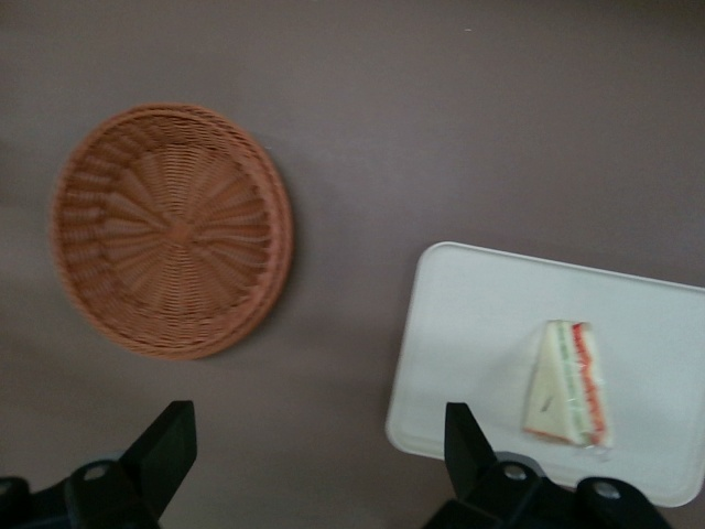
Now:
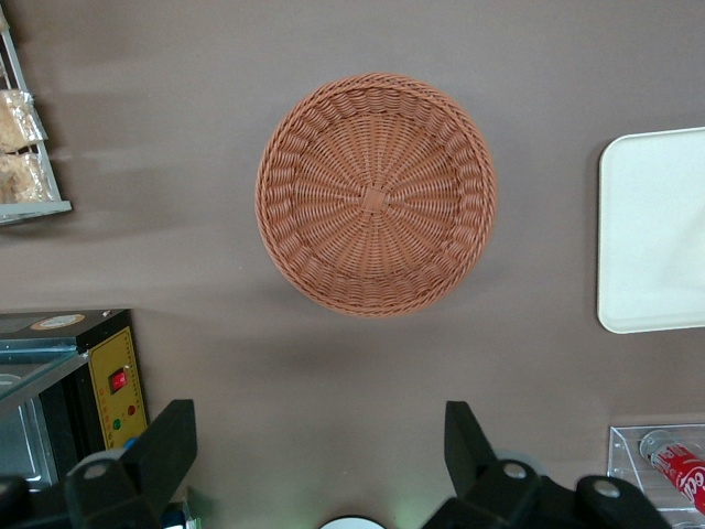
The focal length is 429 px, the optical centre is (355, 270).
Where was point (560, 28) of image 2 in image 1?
[407, 117]
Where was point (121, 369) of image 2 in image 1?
out of view
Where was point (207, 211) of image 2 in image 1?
[23, 196]
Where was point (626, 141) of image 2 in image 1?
[450, 248]
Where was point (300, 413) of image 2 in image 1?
[58, 437]
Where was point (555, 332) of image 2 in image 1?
[342, 428]
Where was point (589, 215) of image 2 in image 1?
[401, 314]
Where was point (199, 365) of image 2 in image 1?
out of view
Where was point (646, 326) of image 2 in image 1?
[436, 451]
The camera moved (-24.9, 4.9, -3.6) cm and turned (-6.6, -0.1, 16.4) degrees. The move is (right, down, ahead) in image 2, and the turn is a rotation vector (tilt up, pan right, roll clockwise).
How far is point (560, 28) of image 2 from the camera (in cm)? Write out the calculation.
Match in image 1: (407, 117)
Lens distortion: small
With the camera's turn undone = (407, 117) rotated by (6.6, 0.1, -16.4) degrees = (356, 50)
Shift in x = 356 - 560 = -204 px
Pixels from centre = 356 - 355 = 1 px
Depth = (focal length * move right - pixels from centre * move ahead) / shift = (429 * (-24.9) - 1 * (-3.6)) / (-204) = (-10682.1 - (-3.6)) / (-204) = -10678.5 / (-204) = 52.3 cm
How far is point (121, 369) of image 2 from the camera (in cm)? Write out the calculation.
Match in image 1: out of view, so can't triangulate
Depth ≈ 59.0 cm
